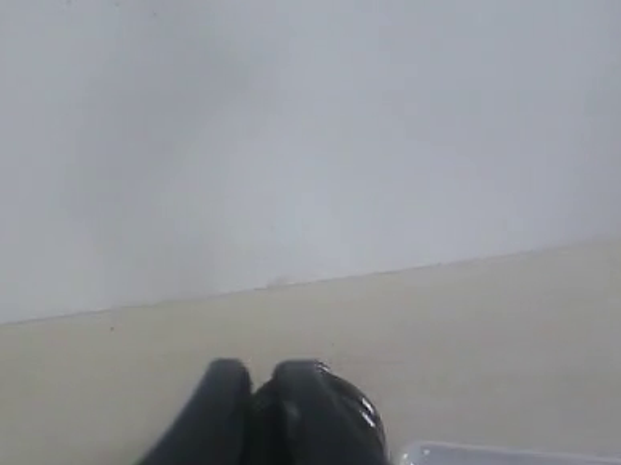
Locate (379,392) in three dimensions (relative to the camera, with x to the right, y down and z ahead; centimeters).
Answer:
(5.3, 12.3, 61.2)

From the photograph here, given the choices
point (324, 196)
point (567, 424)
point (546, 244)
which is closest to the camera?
point (567, 424)

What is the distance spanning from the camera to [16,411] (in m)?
0.56

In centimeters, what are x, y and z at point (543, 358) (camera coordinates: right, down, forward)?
(19.4, 10.5, 67.2)

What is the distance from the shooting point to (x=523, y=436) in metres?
0.57

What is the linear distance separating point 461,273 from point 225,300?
0.25m

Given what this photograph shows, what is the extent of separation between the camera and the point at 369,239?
30.27 inches

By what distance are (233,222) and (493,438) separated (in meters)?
0.28

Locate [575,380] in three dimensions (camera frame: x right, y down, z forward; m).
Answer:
(0.211, 0.119, 0.646)

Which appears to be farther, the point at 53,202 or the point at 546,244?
the point at 546,244

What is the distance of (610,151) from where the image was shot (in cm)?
83.2

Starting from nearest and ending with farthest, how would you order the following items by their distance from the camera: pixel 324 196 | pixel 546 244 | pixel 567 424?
1. pixel 567 424
2. pixel 324 196
3. pixel 546 244

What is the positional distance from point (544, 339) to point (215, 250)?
11.79 inches

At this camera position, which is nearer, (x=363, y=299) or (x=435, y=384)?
(x=435, y=384)

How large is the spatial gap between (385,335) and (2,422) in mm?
317

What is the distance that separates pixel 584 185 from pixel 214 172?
1.327 ft

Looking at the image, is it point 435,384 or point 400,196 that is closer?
point 435,384

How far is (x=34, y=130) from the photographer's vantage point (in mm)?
596

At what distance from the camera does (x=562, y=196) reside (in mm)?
837

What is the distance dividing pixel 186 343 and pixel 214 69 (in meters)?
0.23

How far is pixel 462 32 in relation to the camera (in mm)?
697

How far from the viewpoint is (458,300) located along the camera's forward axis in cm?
75.8

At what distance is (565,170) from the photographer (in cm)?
82.0
